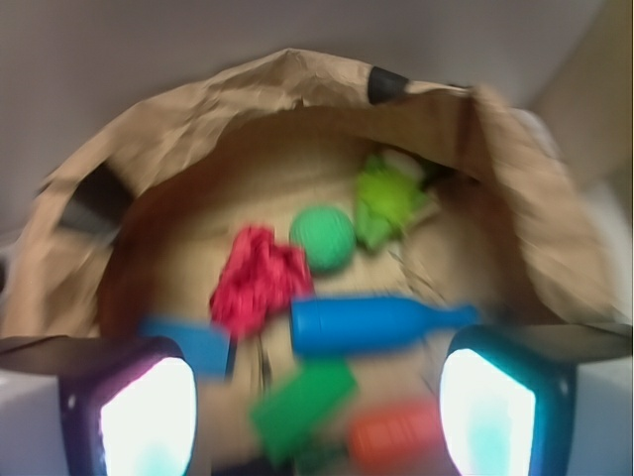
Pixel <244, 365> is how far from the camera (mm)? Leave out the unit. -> 186
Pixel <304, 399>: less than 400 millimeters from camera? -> yes
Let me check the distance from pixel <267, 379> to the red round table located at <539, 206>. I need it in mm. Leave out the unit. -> not in frame
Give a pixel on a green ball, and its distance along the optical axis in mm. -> <323, 238>, 195 millimeters
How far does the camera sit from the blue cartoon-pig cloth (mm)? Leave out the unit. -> no blue cartoon-pig cloth visible
